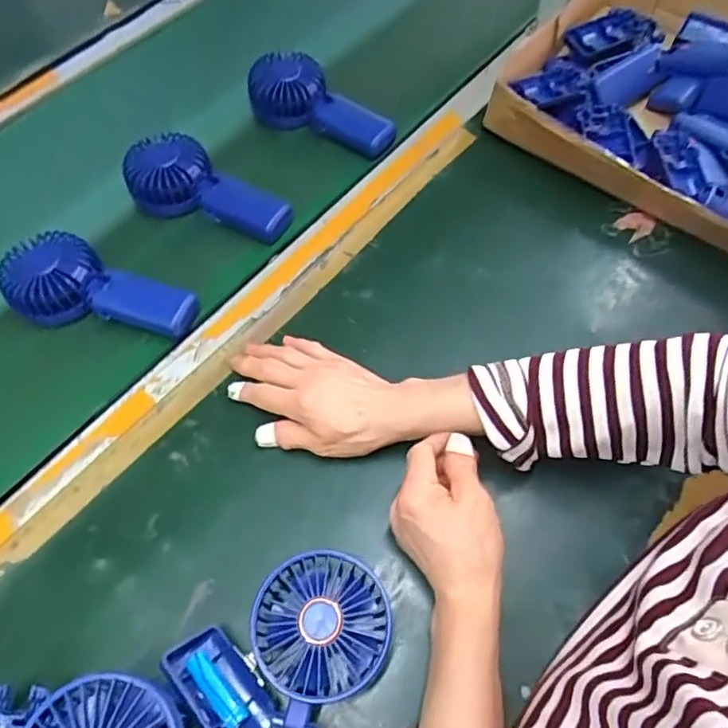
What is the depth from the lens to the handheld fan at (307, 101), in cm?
63.3
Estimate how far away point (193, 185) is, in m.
0.559
